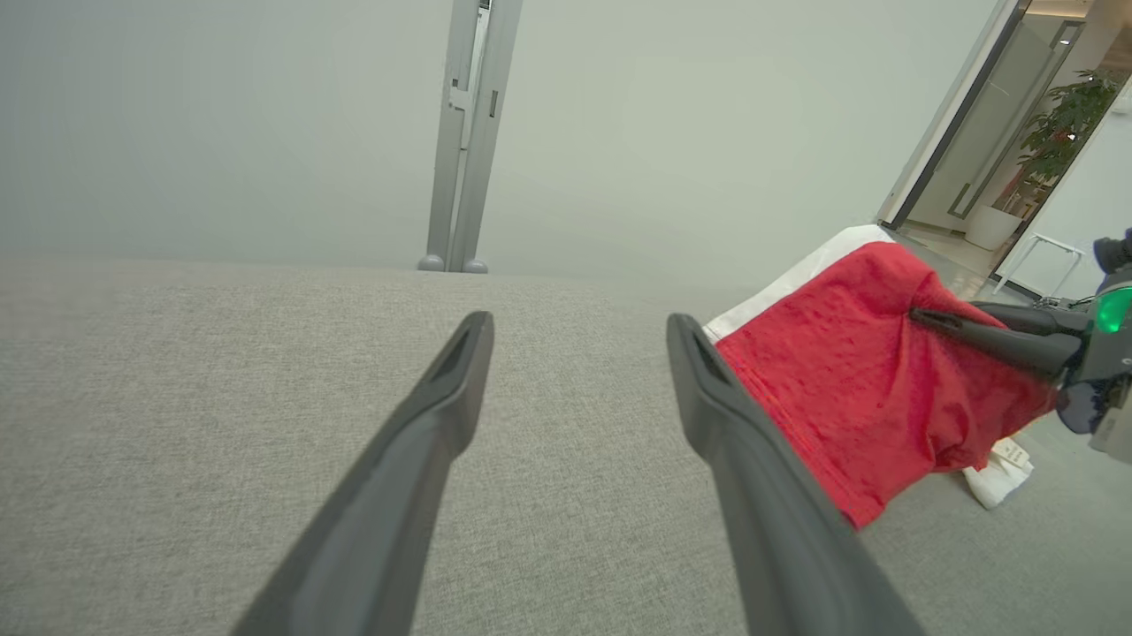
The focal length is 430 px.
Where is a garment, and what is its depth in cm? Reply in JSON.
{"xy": [868, 389], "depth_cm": 27.0}
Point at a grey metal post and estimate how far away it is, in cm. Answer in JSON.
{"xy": [464, 133], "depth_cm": 62.2}
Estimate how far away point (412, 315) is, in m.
0.321
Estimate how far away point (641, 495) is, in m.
0.229
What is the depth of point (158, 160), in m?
0.506
